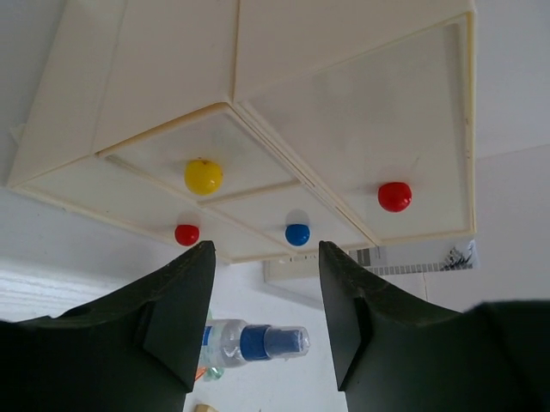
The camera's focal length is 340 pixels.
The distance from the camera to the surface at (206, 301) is 132 millimetres.
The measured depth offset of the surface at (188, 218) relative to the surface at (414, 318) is 180 millimetres.
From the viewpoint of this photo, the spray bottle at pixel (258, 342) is 216 millimetres away.
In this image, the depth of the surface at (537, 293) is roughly 730 millimetres.
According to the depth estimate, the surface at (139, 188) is 195 millimetres from the camera.
